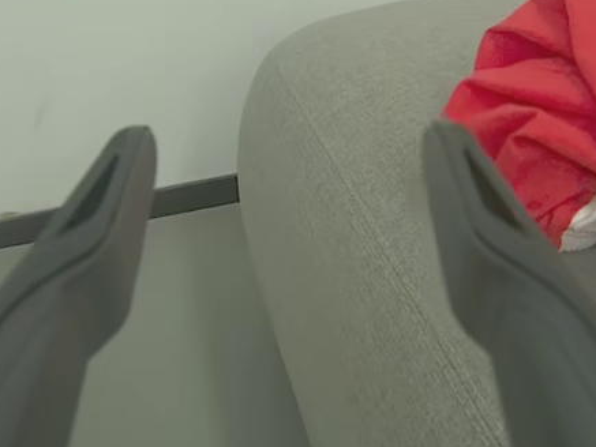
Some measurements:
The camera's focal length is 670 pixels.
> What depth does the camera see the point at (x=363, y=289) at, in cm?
39.6 centimetres.
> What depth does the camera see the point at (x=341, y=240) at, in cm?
42.4 centimetres.
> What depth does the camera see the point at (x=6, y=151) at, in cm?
84.5 centimetres.
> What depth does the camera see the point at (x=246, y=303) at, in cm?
84.8 centimetres.
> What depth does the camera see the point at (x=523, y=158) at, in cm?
31.2 centimetres.
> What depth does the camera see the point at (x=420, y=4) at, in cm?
60.7 centimetres.
